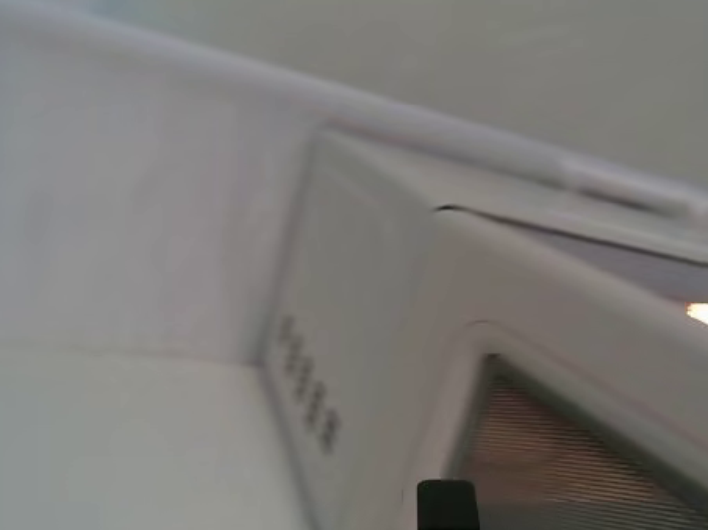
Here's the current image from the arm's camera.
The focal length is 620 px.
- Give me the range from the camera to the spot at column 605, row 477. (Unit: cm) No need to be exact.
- 26 centimetres.
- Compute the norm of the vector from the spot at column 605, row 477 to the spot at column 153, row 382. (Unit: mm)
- Estimated: 437 millimetres.
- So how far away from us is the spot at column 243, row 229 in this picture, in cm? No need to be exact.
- I'd estimate 60 centimetres.
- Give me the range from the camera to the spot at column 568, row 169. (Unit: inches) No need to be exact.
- 26 inches.
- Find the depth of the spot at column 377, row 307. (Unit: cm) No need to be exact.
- The camera is 38 centimetres from the spot at column 377, row 307.
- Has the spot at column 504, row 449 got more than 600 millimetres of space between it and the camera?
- No.
